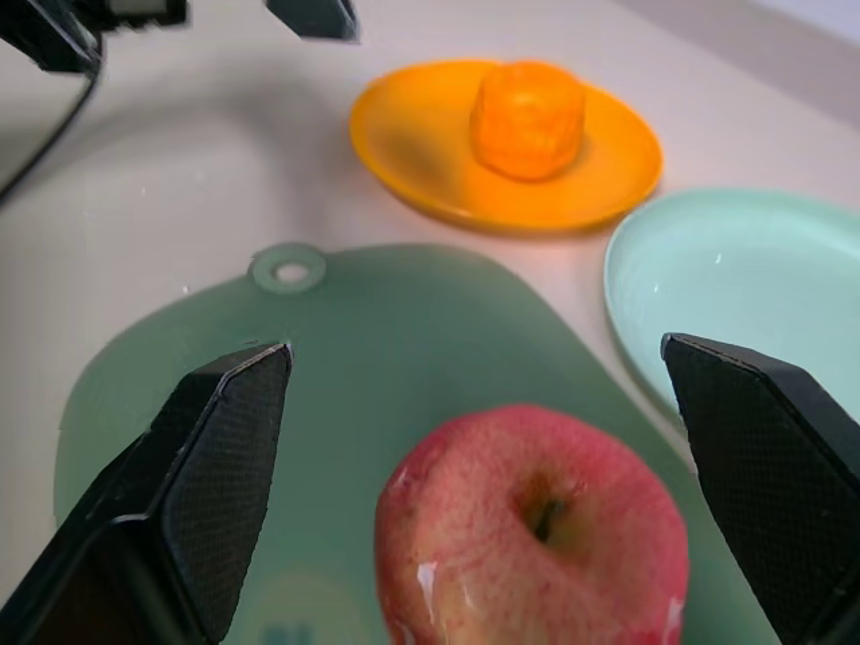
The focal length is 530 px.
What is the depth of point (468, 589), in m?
0.106
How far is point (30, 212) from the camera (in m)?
0.272
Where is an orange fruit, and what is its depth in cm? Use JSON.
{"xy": [527, 121], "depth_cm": 30.6}
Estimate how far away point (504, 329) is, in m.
0.237
